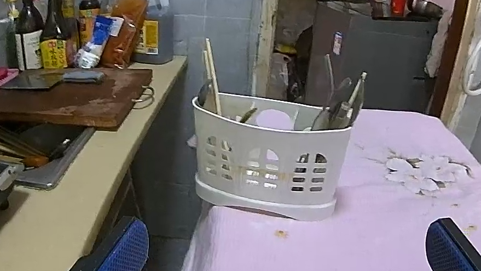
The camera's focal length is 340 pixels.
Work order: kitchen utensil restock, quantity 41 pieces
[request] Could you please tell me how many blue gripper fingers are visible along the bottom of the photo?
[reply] There are two blue gripper fingers visible.
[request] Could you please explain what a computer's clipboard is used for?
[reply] A clipboard temporarily holds copied or cut data so that it can be pasted elsewhere.
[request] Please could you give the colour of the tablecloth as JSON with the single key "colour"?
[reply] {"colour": "pink"}
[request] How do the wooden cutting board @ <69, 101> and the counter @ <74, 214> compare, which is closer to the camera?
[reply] The counter
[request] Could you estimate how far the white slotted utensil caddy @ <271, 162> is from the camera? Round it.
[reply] 37 centimeters
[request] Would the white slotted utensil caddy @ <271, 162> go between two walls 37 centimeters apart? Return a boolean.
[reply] True
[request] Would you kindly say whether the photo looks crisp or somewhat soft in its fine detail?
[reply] The photo looks somewhat soft, with fine details a little blurred.
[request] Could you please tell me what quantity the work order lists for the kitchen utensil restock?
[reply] The work order lists a quantity of 41 pieces.
